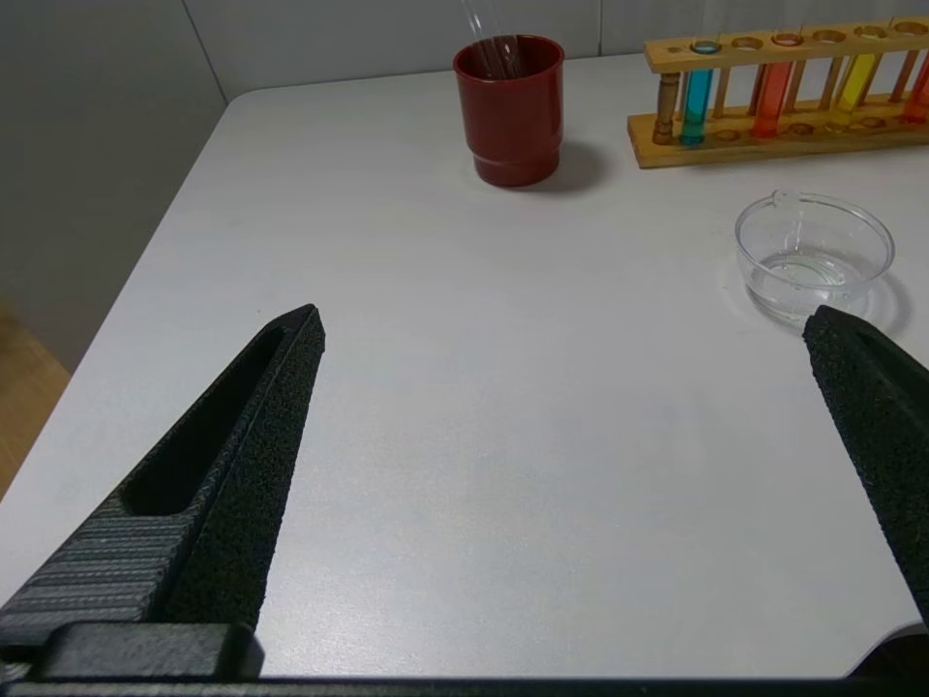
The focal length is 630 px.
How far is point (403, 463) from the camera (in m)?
0.333
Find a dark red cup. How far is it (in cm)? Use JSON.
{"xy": [513, 107], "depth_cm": 44.4}
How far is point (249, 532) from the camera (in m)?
0.089
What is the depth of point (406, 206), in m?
0.483
